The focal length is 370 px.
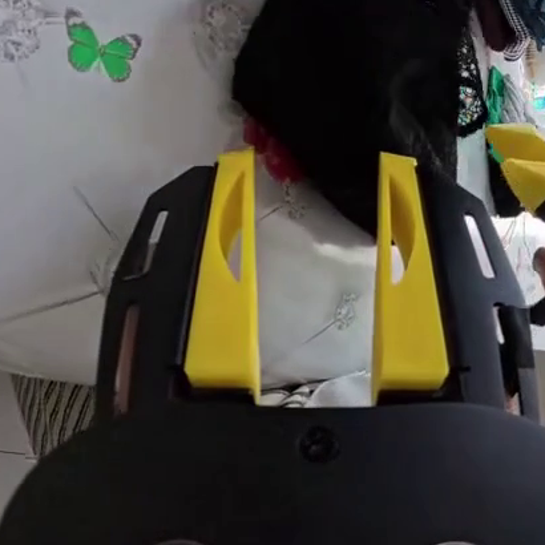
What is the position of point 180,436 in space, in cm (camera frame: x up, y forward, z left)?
(-2.7, 5.9, 1.5)

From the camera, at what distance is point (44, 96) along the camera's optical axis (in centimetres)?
14.3

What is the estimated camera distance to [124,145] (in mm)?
180

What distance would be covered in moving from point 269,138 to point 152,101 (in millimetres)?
97

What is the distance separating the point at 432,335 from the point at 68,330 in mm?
169

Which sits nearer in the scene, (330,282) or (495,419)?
(495,419)

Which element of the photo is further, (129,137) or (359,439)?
(129,137)

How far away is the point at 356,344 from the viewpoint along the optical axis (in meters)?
0.40

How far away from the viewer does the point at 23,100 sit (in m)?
0.14

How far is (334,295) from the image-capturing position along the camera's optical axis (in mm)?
355

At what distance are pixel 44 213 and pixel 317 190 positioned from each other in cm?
21.1

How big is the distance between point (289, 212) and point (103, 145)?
153mm

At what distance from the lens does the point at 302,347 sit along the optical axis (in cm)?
33.2

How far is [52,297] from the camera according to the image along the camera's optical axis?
0.550 feet

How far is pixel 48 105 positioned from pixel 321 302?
0.26m

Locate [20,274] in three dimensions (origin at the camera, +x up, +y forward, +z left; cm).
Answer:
(-0.8, 15.4, 11.4)

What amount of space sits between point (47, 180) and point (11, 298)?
56mm

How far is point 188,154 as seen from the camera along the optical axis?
210 millimetres

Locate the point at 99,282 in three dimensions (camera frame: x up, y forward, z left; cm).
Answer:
(-0.9, 18.4, 8.7)

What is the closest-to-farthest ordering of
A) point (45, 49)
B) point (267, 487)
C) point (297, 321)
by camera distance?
1. point (267, 487)
2. point (45, 49)
3. point (297, 321)

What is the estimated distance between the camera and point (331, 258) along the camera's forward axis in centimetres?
34.2

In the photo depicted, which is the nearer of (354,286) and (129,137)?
(129,137)

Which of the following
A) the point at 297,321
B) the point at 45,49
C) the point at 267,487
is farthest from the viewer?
the point at 297,321
